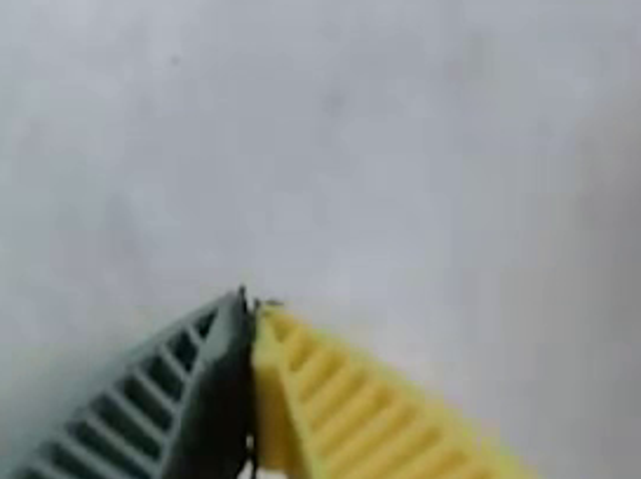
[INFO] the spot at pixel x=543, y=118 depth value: 0.15 metres
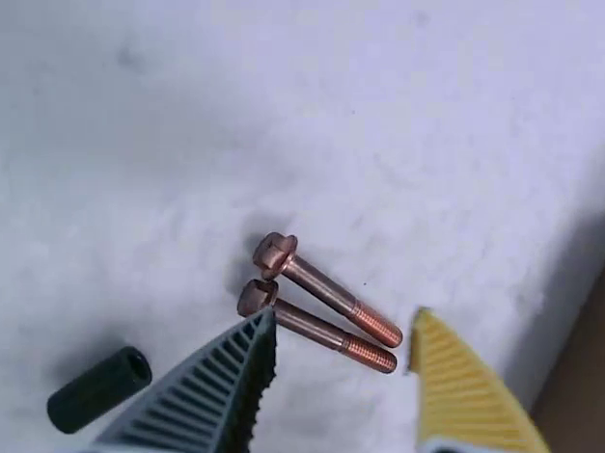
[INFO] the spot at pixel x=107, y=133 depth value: 0.17 metres
